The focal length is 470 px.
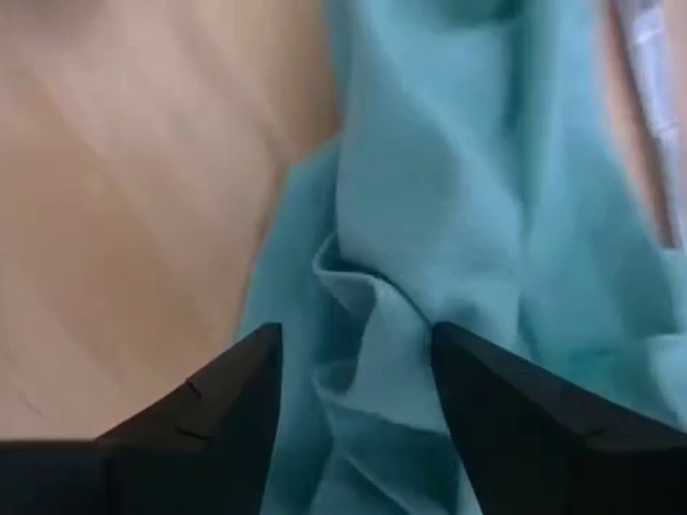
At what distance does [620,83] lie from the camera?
19.8 cm

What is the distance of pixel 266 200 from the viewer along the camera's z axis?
0.442 feet

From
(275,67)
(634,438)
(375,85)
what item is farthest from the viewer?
(275,67)

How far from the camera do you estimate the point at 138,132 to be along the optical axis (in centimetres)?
11.6

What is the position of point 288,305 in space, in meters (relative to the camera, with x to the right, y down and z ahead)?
(-0.016, 0.014, 0.132)

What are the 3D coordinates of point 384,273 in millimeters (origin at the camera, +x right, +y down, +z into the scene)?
(9, 4, 111)

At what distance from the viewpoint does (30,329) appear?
10.9 centimetres

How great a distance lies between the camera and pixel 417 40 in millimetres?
120

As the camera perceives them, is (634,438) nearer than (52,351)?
Yes

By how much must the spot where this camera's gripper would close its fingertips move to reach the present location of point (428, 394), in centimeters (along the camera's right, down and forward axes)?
(1.8, 1.5, 0.6)

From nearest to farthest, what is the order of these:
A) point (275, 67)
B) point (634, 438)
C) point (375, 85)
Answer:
point (634, 438)
point (375, 85)
point (275, 67)

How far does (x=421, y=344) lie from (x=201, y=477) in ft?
0.228

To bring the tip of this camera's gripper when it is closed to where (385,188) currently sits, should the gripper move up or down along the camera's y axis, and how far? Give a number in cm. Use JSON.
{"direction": "up", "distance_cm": 3.6}

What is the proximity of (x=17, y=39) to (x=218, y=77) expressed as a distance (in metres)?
0.047

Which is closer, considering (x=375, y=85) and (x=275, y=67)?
(x=375, y=85)

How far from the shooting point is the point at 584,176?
5.52 inches

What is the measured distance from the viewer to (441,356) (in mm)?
101

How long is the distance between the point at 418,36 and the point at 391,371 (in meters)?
0.085

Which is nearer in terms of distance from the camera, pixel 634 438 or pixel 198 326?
pixel 634 438

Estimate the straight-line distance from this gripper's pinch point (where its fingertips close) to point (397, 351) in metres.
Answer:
0.010

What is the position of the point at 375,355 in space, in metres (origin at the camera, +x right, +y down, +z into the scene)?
(0.007, 0.023, 0.110)

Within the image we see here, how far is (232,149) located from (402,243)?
0.055 metres

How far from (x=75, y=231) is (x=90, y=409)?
0.157 feet

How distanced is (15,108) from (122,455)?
0.105 metres

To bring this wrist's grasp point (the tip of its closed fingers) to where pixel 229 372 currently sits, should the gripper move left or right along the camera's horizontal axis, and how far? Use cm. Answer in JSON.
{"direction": "left", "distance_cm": 2.2}

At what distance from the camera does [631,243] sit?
0.455 ft

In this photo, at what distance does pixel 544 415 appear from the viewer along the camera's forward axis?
6.5cm
